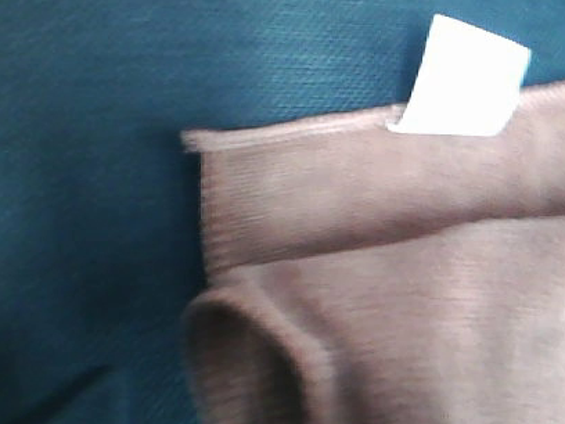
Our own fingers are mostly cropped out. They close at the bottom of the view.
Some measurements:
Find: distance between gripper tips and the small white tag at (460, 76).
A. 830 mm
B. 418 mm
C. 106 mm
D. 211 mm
C. 106 mm
